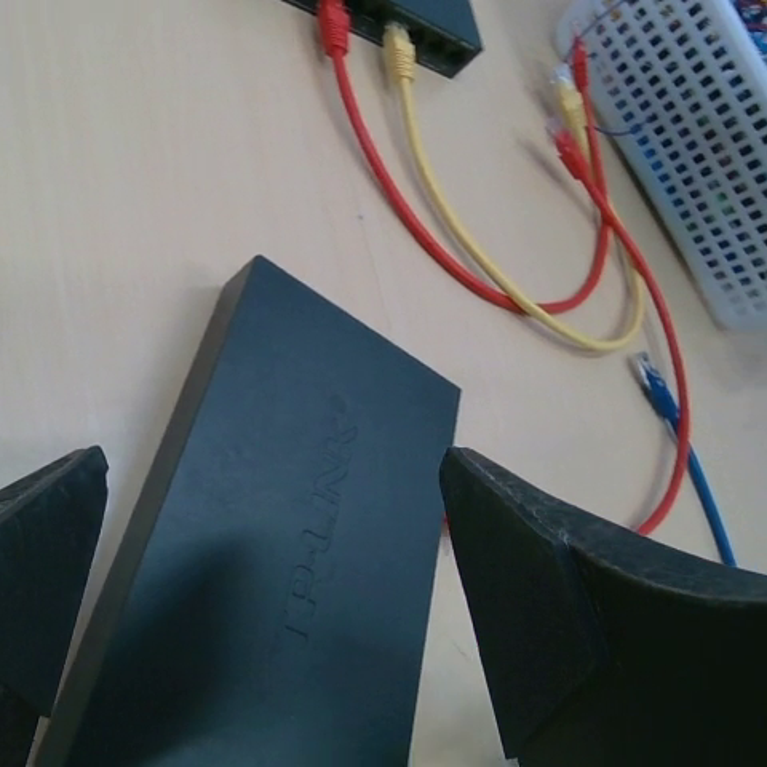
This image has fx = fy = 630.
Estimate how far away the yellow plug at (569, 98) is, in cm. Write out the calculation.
Physical span ≈ 6.0 cm
Opposite edges: (561, 64), (583, 156)
Span in pixels = √((583 - 561)² + (156 - 64)²) = 95 px
Distance from the camera = focal length × physical span / span in pixels = 630 × 6.0 / 95 = 39.8 cm
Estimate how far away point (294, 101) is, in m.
0.281
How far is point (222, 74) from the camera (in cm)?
26.1
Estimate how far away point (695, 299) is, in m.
0.468
